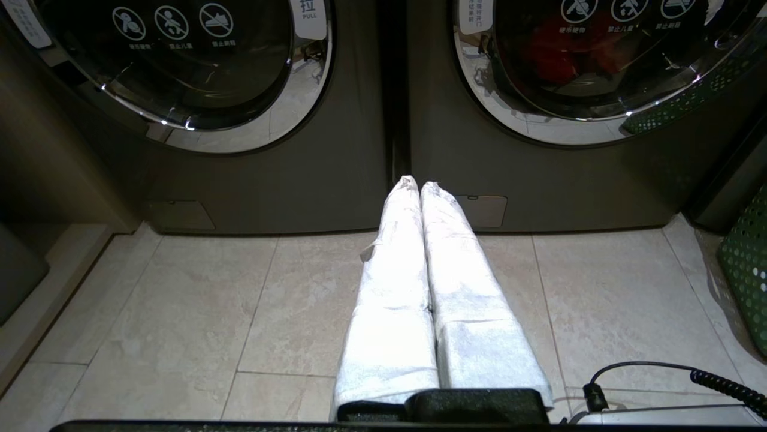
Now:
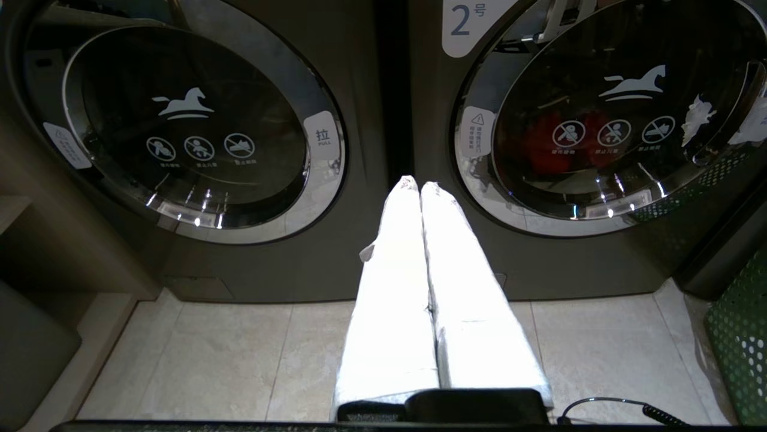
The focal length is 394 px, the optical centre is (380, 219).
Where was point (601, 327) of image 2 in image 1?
[607, 259]
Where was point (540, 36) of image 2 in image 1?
out of view
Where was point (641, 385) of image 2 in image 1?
[650, 314]
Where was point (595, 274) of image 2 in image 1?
[601, 199]
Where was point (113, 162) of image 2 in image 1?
[75, 41]
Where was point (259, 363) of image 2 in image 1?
[240, 294]
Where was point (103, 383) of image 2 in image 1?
[72, 312]
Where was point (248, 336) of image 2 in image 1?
[230, 267]
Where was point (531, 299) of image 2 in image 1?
[532, 232]
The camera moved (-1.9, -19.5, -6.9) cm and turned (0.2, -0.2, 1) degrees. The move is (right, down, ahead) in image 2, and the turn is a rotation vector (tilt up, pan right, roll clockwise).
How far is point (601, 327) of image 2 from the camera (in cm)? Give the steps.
In image 1: (607, 259)
Lens distortion: small
With the camera's turn undone = (607, 259) rotated by (-0.2, 0.2, -1) degrees = (610, 256)
Shift in y = 256 - 327 = -71 px
Pixels from centre = 256 - 219 = 37 px
Depth = (focal length * move down - pixels from centre * move ahead) / shift = (394 * (-19.5) - 37 * (-6.9)) / (-71) = (-7683 - (-255.3)) / (-71) = -7427.7 / (-71) = 104.6 cm
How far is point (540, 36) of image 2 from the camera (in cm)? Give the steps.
In image 1: out of view, so can't triangulate
Depth ~ 56.0 cm
